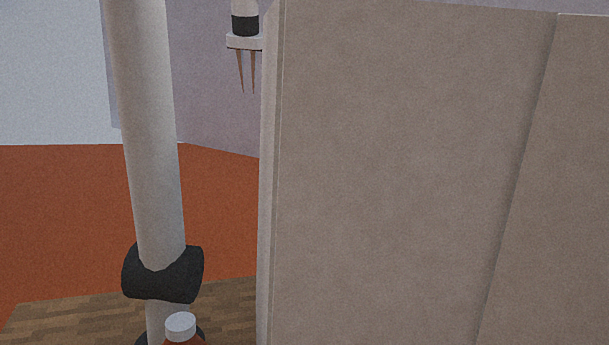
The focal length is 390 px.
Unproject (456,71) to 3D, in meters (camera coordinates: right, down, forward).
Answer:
(0.100, -0.066, 0.255)

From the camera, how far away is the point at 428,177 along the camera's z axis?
27.8 cm

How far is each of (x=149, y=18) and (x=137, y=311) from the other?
1.628 feet

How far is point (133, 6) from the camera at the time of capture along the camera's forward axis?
0.356 metres

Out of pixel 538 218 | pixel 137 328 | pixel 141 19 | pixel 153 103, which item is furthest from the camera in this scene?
pixel 137 328

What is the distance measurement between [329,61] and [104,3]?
9.87 inches

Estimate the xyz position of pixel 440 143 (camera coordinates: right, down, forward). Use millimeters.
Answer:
(95, -20, 271)

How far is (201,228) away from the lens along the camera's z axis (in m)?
2.729

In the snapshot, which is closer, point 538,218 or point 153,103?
point 538,218

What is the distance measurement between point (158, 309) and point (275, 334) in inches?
10.10

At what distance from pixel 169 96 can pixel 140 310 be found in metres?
0.421

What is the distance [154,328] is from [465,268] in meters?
0.404

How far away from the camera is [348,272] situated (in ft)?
0.971

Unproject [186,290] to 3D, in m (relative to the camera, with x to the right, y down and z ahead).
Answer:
(-0.147, 0.147, 0.481)

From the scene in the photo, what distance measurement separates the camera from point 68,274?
6.968 feet

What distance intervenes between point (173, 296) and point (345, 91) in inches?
14.27

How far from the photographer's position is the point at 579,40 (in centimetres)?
24.9

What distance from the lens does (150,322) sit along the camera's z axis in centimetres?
50.8

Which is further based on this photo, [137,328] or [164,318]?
[137,328]

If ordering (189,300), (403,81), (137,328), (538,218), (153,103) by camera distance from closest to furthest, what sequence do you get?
(403,81), (538,218), (153,103), (189,300), (137,328)

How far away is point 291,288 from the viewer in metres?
0.294

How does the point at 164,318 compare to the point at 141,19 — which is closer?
the point at 141,19

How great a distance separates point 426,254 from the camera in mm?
300
